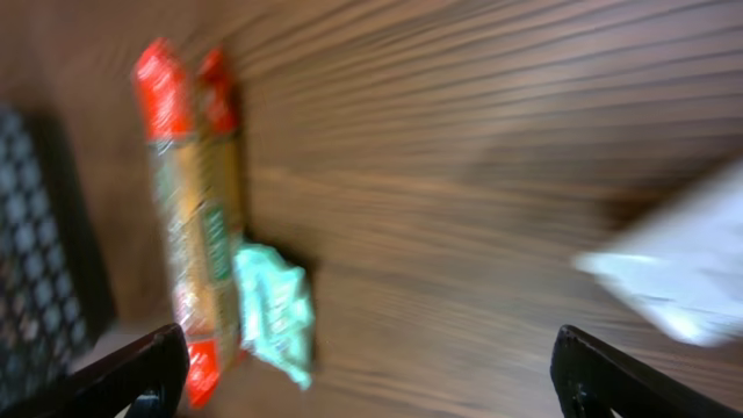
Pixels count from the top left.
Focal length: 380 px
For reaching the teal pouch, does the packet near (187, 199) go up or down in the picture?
down
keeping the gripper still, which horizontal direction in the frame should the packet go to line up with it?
right
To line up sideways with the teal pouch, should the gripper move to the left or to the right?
left
